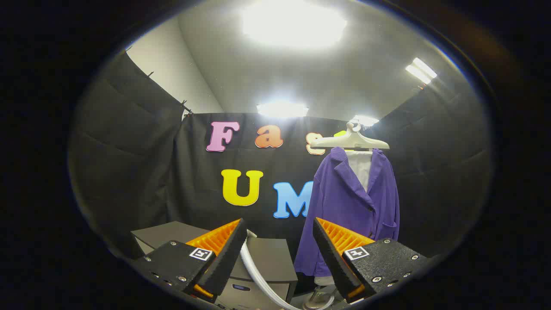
Operator: Which object lies further away from the lens, the purple jacket at (344, 206) or pixel (303, 203)? Return JSON.
Robot: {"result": "pixel (303, 203)"}
Operator: Which object lies further away from the lens, pixel (329, 167) or pixel (193, 203)? Return JSON.
Robot: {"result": "pixel (193, 203)"}
Operator: Which object lies further away from the lens, pixel (338, 91) or pixel (338, 106)? Return JSON.
Robot: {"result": "pixel (338, 106)"}
Operator: Which object lies further away from the lens, pixel (214, 95) or pixel (224, 69)? Return JSON.
Robot: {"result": "pixel (214, 95)"}
